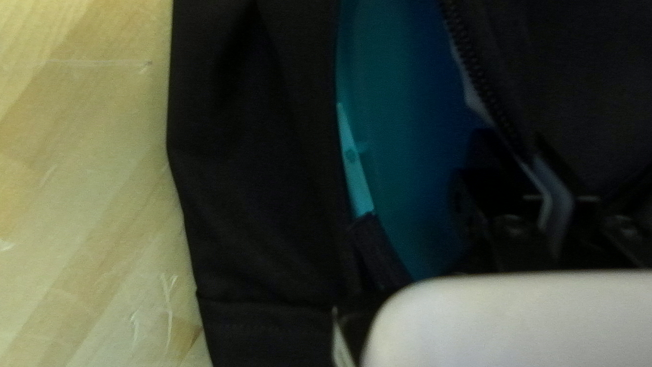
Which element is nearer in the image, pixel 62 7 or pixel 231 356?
pixel 62 7

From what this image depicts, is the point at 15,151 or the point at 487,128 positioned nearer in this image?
the point at 487,128

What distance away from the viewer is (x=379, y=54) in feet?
0.58

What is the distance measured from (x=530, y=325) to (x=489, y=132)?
82 mm

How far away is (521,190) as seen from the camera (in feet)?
0.41

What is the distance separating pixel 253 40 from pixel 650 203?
0.23 meters

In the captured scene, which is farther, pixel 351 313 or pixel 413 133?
pixel 413 133

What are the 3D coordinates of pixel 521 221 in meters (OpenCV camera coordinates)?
(0.044, 0.009, 0.118)

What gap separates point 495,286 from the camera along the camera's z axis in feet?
0.27

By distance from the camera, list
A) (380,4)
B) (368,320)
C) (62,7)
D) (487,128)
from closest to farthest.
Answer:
(368,320)
(487,128)
(380,4)
(62,7)

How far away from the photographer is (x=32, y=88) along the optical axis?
0.649 feet

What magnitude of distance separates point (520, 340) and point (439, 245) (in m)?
0.12

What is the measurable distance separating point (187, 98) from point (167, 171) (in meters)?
0.04

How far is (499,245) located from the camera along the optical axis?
0.11 metres

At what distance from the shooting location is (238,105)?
0.23 m

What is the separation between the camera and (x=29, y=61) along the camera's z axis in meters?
0.20

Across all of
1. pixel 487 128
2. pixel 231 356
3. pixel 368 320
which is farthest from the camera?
pixel 231 356

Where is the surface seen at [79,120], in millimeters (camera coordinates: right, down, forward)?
(-105, -27, 212)

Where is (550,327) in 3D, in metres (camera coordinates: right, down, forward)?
(0.032, 0.020, 0.074)

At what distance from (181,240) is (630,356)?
0.22m

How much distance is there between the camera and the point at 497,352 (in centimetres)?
7.1

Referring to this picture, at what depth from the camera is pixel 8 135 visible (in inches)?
7.77

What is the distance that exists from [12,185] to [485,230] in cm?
18.5
